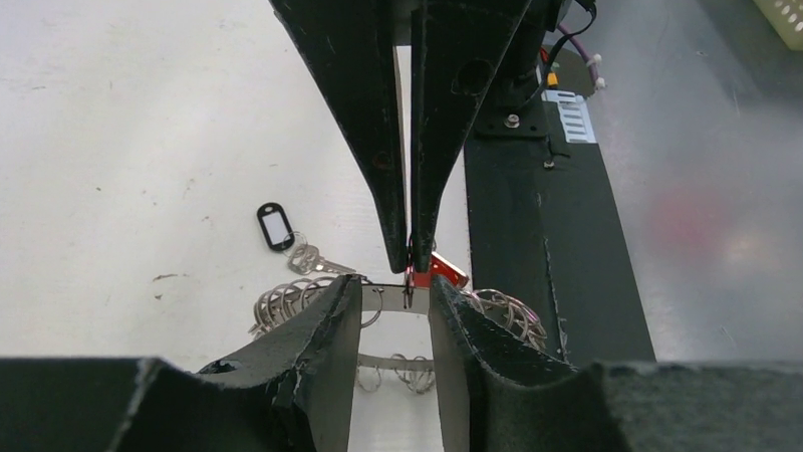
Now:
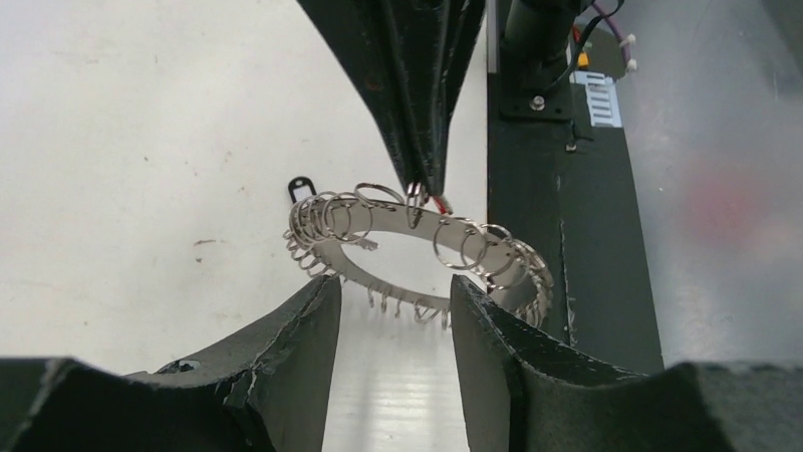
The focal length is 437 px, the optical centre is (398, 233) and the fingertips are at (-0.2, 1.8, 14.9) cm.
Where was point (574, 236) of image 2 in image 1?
[559, 254]
